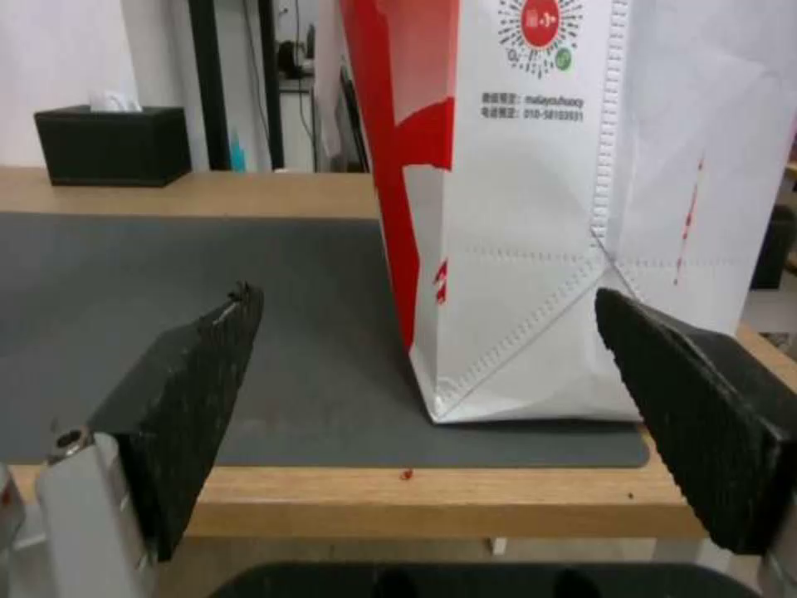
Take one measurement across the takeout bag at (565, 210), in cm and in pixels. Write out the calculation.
Real span ≈ 24.6 cm
Edges: (381, 210), (770, 210)
Span in pixels = 770 - 381 = 389 px
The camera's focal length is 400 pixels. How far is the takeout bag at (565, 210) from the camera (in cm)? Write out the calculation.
Depth = focal length · real span / span in pixels = 400 · 24.6 / 389 = 25.3 cm
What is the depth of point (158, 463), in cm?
7.1
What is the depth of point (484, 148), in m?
0.235
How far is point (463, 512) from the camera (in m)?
0.248
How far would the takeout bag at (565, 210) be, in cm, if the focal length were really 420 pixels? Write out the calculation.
Depth = focal length · real span / span in pixels = 420 · 24.6 / 389 = 26.6 cm
